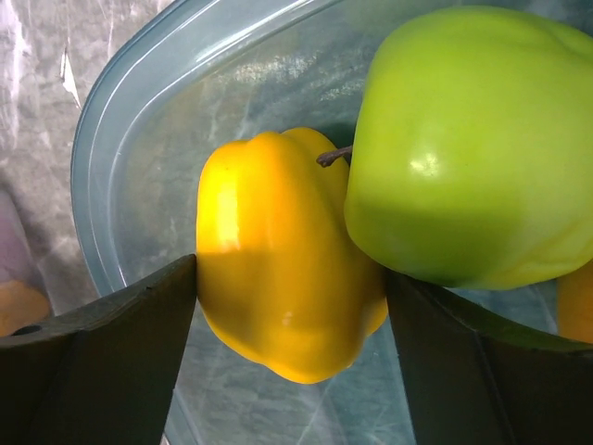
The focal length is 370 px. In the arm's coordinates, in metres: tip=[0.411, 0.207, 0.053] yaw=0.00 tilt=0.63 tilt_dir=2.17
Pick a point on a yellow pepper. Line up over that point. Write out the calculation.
Yellow pepper: pixel (291, 296)
Where the gripper would land: (290, 265)
Error right in the image ≈ 0.015 m
Error up in the image ≈ 0.008 m (as if seen from straight overhead; perspective puts the point's pixel below the landing spot)
Image right, in the arm's axes = (cos(yaw), sin(yaw)) = (cos(0.00), sin(0.00)) = (1.000, 0.000)
Image up, in the arm's axes = (-sin(yaw), cos(yaw)) = (0.000, 1.000)
Move = error right * image right + error up * image up = 0.015 * (1.000, 0.000) + 0.008 * (0.000, 1.000) = (0.015, 0.008) m
Target = tip + move = (0.411, 0.207) + (0.015, 0.008) = (0.426, 0.215) m
Distance to move = sqrt(0.015^2 + 0.008^2) = 0.017 m
Lined up before the move (within 0.02 m)? 0.017 < 0.02, so yes
